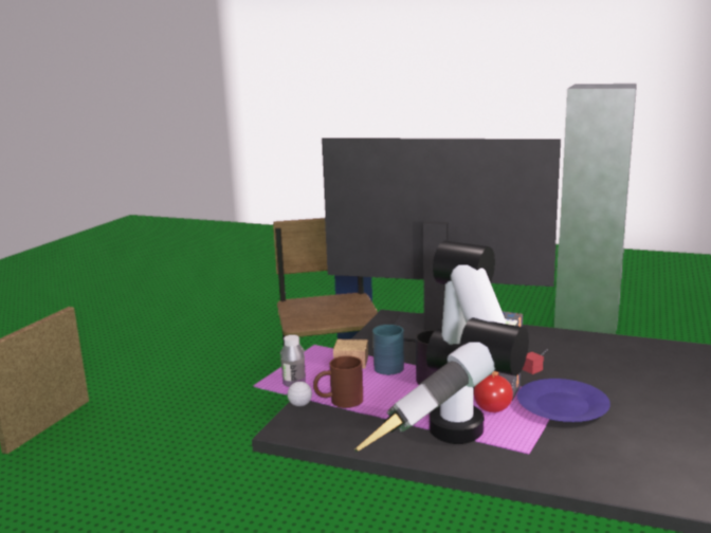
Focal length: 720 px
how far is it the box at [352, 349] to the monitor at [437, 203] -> 0.40 m.
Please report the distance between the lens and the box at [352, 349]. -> 1.58 m.
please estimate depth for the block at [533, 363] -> 1.52 m.
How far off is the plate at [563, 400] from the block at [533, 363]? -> 0.14 m.
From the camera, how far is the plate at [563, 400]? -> 1.40 m.
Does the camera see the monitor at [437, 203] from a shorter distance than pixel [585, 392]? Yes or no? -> No.
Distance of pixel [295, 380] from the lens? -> 1.51 m.
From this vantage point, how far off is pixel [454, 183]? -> 1.66 m.
